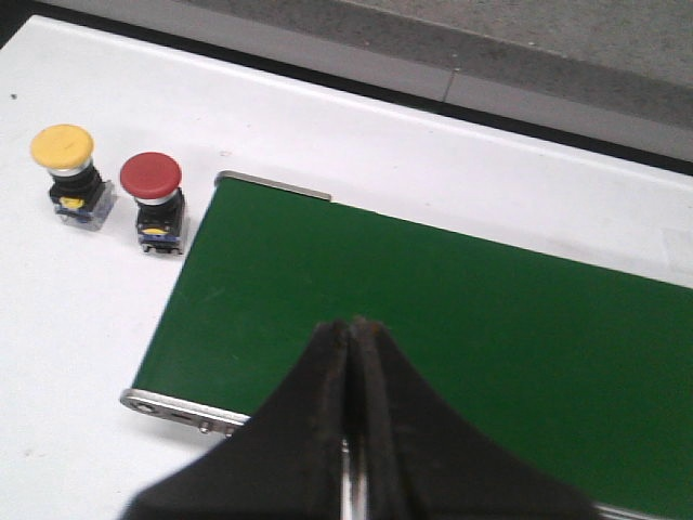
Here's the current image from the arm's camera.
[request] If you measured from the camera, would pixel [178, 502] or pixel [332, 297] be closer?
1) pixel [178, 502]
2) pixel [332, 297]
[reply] 1
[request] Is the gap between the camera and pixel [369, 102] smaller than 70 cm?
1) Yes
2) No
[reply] 1
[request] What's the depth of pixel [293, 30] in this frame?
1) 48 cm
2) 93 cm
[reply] 1
